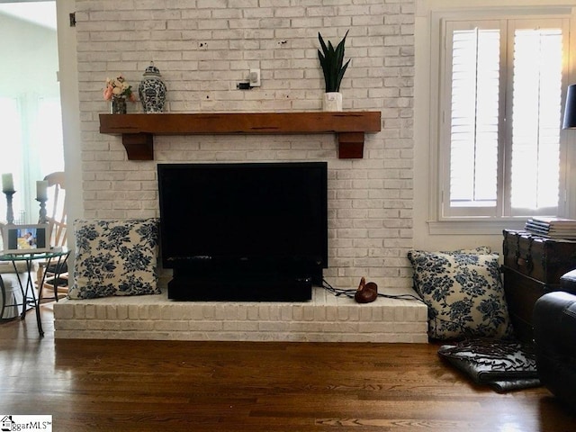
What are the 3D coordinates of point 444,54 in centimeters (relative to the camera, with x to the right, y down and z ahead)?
(110, -114, 327)

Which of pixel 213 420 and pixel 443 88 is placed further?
pixel 443 88

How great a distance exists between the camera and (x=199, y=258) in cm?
324

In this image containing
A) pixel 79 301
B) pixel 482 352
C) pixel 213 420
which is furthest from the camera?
pixel 79 301

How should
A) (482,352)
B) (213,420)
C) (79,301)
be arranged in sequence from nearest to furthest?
(213,420) → (482,352) → (79,301)

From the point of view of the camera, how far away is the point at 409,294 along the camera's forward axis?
3189 mm

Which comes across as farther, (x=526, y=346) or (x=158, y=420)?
(x=526, y=346)

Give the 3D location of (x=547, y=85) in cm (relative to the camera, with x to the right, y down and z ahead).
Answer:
(182, -92, 324)

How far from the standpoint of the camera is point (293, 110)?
330 cm

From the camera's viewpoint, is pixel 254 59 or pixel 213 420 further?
pixel 254 59

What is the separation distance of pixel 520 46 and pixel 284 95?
5.50 ft

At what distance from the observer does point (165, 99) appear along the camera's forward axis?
129 inches

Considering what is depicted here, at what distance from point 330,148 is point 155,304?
1.62 meters

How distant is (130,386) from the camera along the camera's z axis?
92.7 inches

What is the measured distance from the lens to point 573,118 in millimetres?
2871

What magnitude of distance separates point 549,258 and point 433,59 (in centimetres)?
157

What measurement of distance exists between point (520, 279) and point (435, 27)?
182cm

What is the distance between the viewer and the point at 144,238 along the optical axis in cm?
324

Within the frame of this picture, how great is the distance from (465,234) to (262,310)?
159 centimetres

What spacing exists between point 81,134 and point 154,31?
0.92 m

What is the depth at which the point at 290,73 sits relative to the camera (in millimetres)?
3281

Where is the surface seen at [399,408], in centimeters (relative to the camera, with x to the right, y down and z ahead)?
(51, 88, 212)

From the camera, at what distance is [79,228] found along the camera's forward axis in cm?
327
